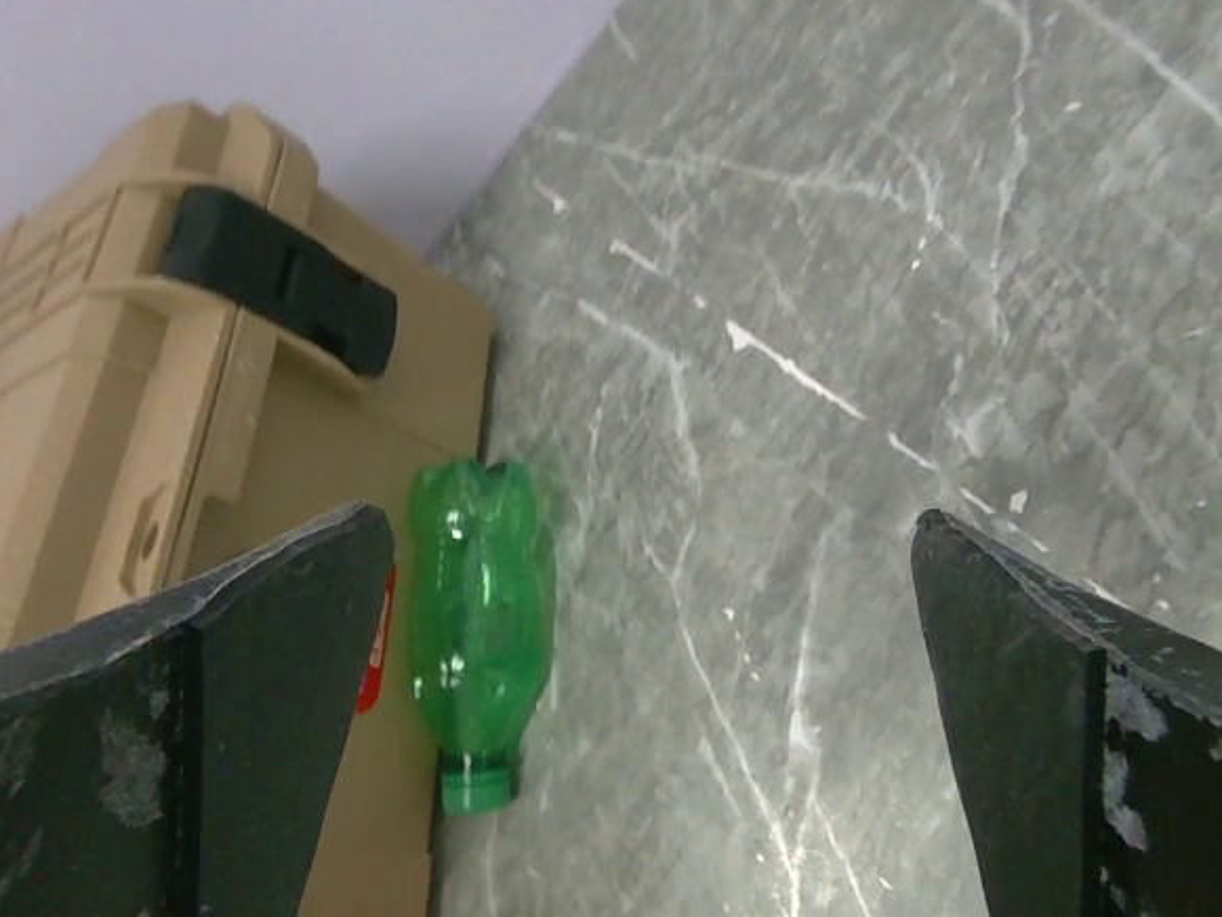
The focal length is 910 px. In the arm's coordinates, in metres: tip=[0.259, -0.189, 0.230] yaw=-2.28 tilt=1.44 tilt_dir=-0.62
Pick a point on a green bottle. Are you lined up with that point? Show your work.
Green bottle: pixel (480, 537)
Spot straight below the gripper: (1019, 739)
Gap right in the image ≈ -0.214 m
Gap up in the image ≈ 0.102 m
Image right, in the arm's axes = (cos(yaw), sin(yaw)) = (cos(-2.28), sin(-2.28)) = (-0.651, -0.759)
Image up, in the arm's axes = (-sin(yaw), cos(yaw)) = (0.759, -0.651)
Move = gap right × image right + gap up × image up = -0.214 × (-0.651, -0.759) + 0.102 × (0.759, -0.651) = (0.217, 0.096) m
New position = tip + move = (0.259, -0.189) + (0.217, 0.096) = (0.476, -0.093) m
Distance to move = √(0.217² + 0.096²) = 0.237 m
Lined up (within 0.02 m)? 0.237 ≥ 0.02, so no
